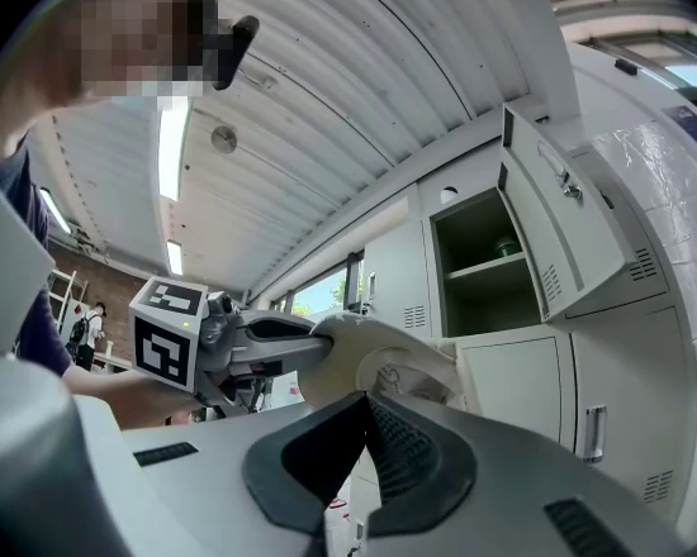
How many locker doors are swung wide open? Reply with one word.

One

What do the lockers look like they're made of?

Painted metal

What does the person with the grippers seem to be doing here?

Putting a hat into a locker

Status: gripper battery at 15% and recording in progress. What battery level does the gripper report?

The gripper battery is at 15%.

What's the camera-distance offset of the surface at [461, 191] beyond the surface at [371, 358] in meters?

0.880 m

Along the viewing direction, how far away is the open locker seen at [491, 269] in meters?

0.466 m

